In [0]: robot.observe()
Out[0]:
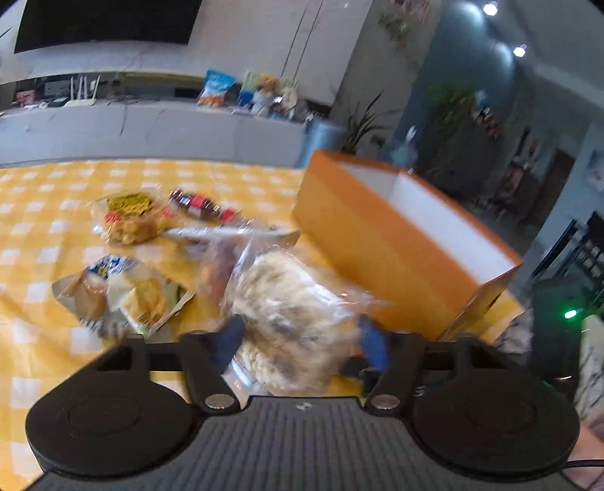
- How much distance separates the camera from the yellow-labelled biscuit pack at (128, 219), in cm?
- 27.4cm.
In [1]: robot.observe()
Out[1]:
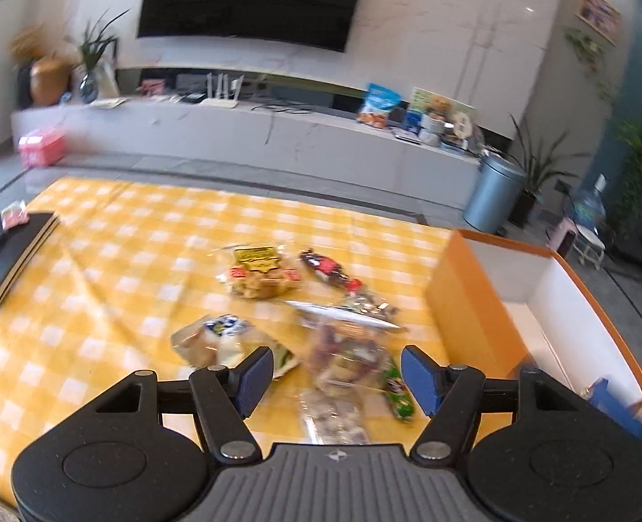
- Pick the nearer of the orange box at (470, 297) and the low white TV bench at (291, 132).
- The orange box.
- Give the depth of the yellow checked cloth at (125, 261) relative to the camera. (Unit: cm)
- 40.7cm.
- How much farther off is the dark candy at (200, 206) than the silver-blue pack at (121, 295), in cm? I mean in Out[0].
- 18.0cm.
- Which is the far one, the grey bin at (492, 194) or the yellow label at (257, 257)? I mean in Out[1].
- The grey bin.
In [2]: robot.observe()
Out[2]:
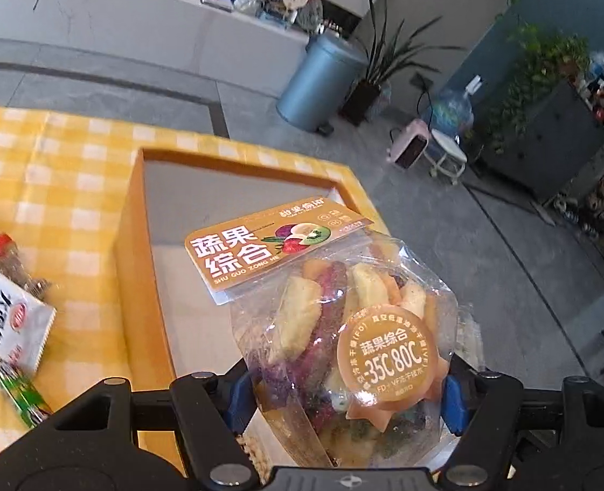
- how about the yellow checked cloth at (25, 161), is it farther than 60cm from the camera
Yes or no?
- No.
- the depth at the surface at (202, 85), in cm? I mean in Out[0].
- 149.9cm.
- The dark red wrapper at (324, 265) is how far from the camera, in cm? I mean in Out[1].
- 44.0cm.
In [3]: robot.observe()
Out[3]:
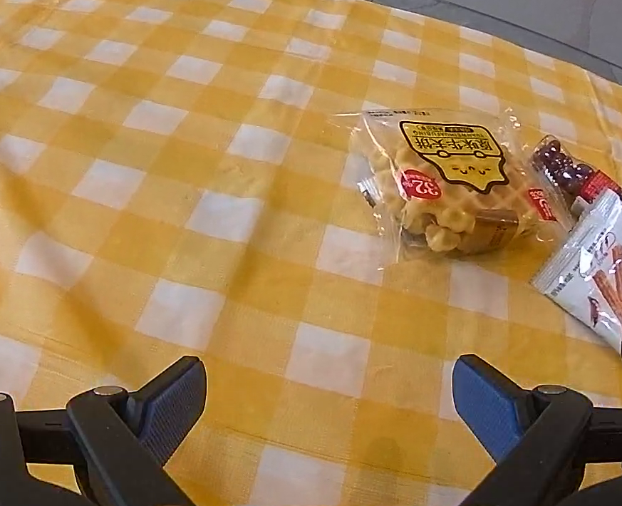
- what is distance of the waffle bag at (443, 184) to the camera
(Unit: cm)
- 24.6cm.
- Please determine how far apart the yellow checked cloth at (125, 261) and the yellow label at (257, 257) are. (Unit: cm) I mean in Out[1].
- 18.9cm.
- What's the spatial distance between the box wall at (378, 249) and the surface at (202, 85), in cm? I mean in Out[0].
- 175.7cm.
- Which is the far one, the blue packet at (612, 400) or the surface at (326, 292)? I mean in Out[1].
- The surface at (326, 292).
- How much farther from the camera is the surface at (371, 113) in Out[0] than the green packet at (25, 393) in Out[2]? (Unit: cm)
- 195.7cm.
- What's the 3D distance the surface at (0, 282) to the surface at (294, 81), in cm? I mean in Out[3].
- 21.5cm.
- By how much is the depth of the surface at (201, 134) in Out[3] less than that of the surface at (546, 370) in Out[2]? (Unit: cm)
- 107.8cm.
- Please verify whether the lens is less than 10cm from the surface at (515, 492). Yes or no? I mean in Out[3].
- Yes.
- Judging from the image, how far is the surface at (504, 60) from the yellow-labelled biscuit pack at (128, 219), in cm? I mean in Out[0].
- 402.0cm.
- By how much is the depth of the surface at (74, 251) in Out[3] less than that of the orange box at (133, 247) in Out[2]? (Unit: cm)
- 4.7cm.
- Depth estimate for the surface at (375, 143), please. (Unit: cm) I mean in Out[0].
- 239.3cm.
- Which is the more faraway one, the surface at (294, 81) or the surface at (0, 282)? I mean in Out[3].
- The surface at (294, 81).
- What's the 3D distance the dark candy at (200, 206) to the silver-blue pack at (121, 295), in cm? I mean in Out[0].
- 20.3cm.
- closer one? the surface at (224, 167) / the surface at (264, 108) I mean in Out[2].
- The surface at (224, 167).
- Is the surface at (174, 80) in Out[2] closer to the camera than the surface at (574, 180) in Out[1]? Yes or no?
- Yes.
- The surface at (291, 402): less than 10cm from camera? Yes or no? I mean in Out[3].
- No.
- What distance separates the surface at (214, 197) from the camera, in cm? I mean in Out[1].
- 58.1cm.
